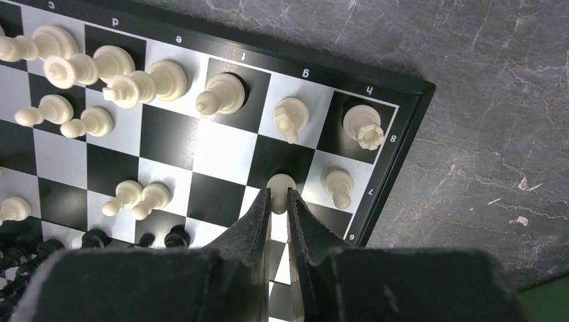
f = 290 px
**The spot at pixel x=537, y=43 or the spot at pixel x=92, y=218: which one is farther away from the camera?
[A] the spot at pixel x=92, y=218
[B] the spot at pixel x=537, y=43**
[A]

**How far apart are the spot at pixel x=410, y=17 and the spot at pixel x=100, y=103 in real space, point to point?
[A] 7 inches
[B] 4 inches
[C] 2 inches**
[A]

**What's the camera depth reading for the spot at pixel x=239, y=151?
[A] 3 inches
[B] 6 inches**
[B]

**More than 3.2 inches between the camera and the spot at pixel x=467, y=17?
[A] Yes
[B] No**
[A]

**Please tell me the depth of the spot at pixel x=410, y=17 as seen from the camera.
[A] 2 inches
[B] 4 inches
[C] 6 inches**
[C]

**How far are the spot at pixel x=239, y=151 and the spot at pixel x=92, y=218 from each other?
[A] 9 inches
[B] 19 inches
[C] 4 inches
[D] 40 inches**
[C]

